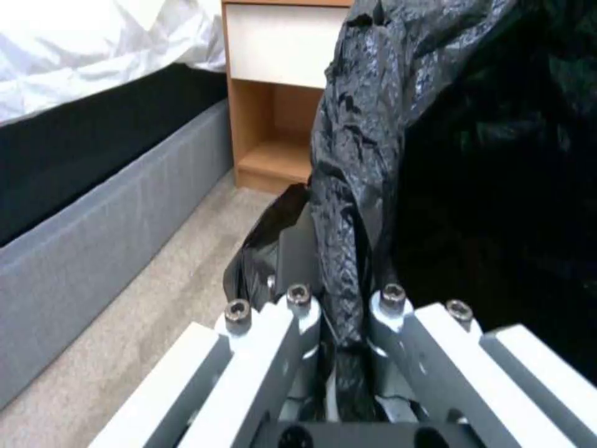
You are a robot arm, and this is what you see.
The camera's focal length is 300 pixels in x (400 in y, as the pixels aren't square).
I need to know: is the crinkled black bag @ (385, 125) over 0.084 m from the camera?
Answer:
yes
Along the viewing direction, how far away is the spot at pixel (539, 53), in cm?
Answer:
15.0 cm
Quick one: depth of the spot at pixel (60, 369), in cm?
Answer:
55.7 cm
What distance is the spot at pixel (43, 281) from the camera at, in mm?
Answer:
533 mm
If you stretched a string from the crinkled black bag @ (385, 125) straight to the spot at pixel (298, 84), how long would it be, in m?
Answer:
0.768 m
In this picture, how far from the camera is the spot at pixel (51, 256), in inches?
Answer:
21.2 in
